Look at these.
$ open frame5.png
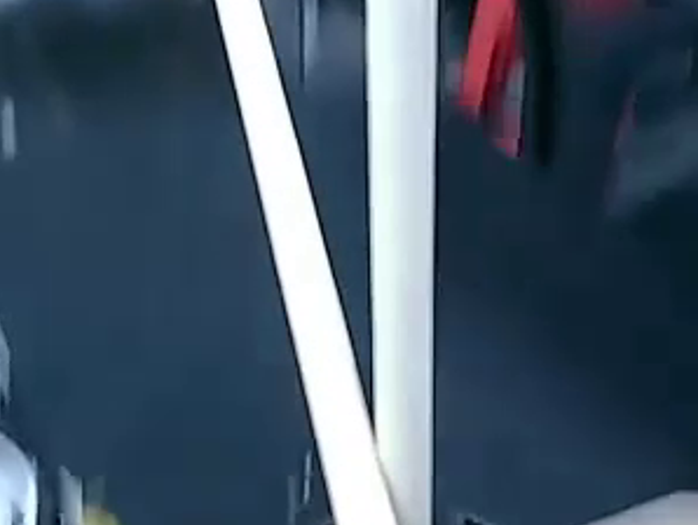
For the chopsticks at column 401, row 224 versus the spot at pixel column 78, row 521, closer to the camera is the chopsticks at column 401, row 224.
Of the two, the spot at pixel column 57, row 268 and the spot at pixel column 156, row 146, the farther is the spot at pixel column 156, row 146.
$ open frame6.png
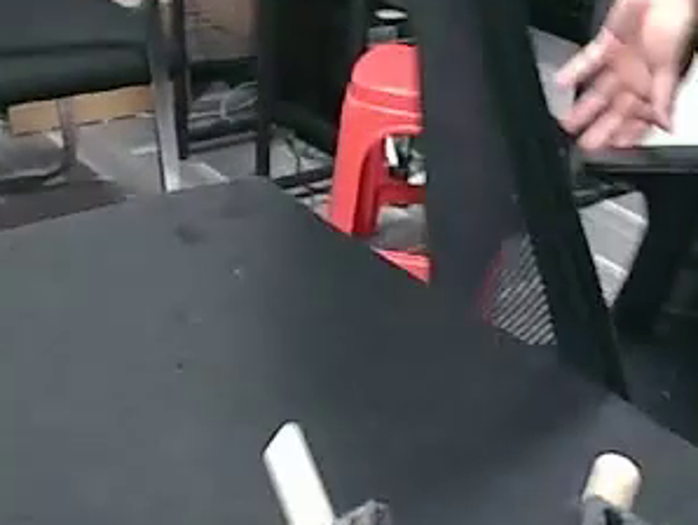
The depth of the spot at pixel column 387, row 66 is 1531 mm.
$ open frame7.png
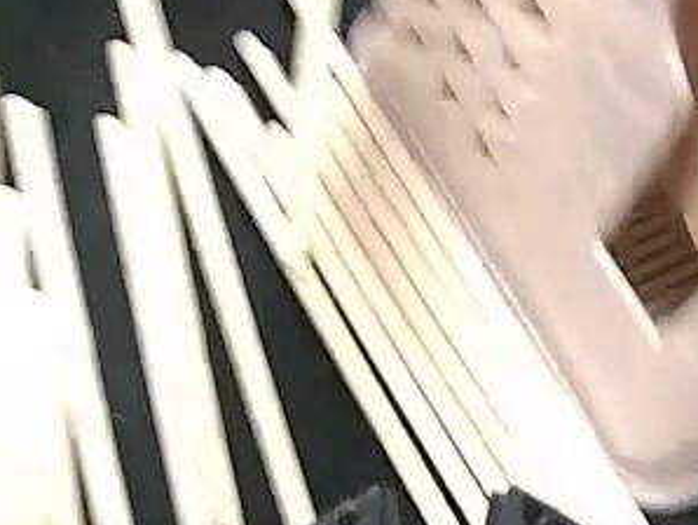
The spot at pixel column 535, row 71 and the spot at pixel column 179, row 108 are 95 mm apart.
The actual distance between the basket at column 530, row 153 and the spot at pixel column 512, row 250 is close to 33 mm.
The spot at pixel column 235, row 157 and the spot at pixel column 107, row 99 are 32 mm apart.
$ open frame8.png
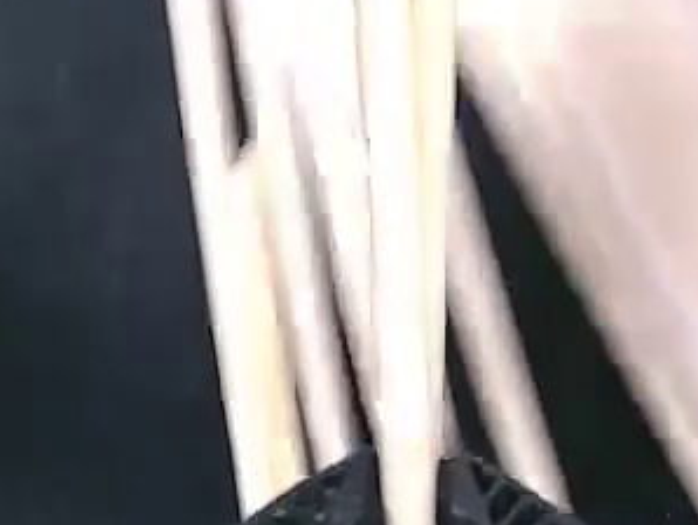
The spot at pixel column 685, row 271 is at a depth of 186 mm.
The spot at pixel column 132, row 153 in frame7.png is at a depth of 248 mm.
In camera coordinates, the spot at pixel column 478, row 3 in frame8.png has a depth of 197 mm.
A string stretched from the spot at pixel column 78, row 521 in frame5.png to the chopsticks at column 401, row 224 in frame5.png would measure 323 mm.
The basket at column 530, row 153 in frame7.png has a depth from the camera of 206 mm.
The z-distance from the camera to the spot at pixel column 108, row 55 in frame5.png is 1853 mm.
